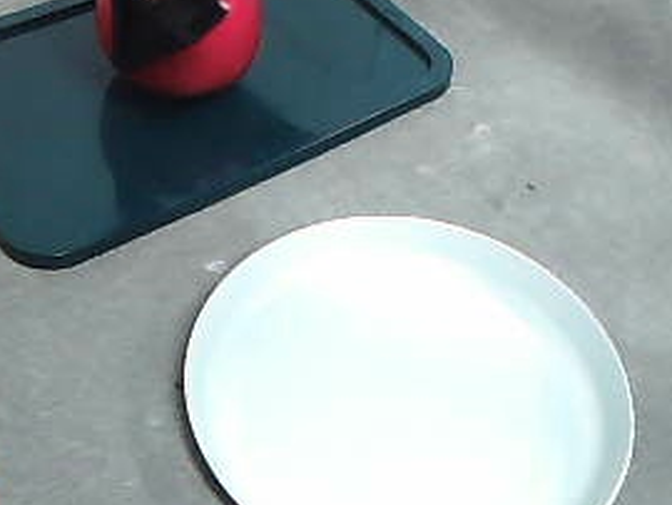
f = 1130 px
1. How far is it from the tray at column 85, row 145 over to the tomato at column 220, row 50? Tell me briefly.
Just about 0.080 metres.
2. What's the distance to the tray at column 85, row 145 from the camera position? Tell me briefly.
0.553 metres, roughly.
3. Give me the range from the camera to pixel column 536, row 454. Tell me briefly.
Approximately 0.463 metres.
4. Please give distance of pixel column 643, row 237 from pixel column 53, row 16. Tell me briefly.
About 0.329 metres.
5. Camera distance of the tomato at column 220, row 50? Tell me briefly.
Depth: 0.556 metres.
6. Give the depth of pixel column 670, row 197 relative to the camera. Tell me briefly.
0.587 metres.
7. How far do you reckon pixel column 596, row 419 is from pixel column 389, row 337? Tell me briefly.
Roughly 0.095 metres in a straight line.
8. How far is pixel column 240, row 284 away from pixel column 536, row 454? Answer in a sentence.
It comes to 0.146 metres.
